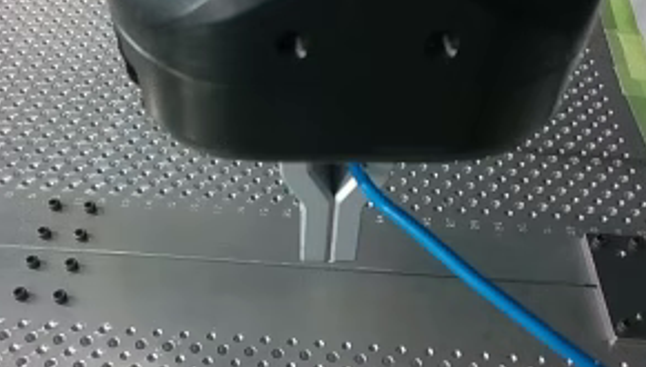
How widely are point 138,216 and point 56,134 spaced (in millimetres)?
134

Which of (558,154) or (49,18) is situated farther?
(49,18)

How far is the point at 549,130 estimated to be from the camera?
26.36 inches

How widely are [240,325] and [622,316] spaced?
28.8cm

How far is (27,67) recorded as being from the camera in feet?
2.243

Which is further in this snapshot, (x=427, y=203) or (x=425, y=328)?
(x=427, y=203)

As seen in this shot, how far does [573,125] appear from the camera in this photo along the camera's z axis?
676 mm

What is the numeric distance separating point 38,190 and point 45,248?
6.6 centimetres

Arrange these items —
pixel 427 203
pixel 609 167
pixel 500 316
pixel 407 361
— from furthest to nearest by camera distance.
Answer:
1. pixel 609 167
2. pixel 427 203
3. pixel 500 316
4. pixel 407 361

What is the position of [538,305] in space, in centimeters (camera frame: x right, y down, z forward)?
(16.6, 9.4, 53.0)

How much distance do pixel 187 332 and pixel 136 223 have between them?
116 millimetres

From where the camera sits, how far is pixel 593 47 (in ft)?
2.509

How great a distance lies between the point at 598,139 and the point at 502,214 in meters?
0.147

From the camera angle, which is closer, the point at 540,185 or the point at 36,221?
the point at 36,221

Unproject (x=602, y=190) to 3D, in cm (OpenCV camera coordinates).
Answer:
(24.8, 0.6, 61.9)

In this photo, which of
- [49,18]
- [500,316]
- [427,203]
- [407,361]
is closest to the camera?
[407,361]

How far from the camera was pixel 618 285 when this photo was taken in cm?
54.3

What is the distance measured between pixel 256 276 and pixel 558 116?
13.85 inches

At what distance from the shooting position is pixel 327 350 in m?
0.488

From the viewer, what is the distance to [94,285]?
20.12 inches

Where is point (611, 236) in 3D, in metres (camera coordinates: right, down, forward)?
(0.238, 0.045, 0.576)

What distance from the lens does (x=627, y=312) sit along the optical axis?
20.75 inches

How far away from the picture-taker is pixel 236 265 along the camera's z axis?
534mm
